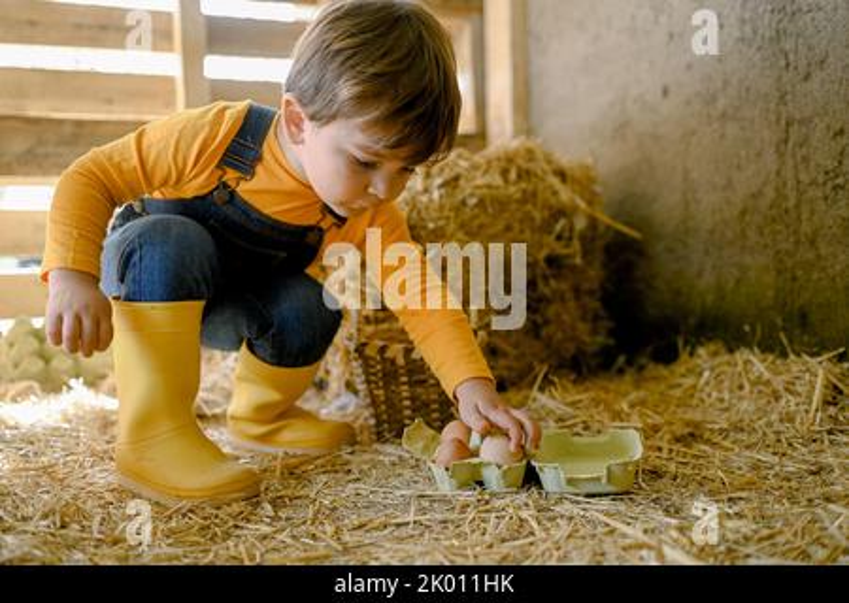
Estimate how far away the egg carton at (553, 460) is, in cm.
134.8
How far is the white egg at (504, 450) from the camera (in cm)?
131.6
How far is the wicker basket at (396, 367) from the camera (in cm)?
172.9
